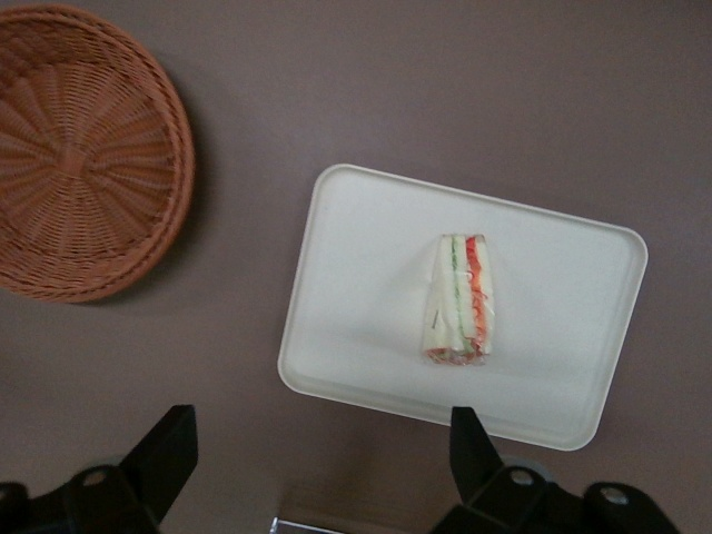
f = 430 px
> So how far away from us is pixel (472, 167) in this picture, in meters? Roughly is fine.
0.48 m
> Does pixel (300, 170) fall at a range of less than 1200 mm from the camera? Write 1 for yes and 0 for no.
1
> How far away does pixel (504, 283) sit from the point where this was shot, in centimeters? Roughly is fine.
49 cm
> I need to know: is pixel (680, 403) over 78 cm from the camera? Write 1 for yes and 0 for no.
0
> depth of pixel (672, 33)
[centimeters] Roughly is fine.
46 cm
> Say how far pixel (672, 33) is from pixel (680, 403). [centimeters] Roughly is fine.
41 cm
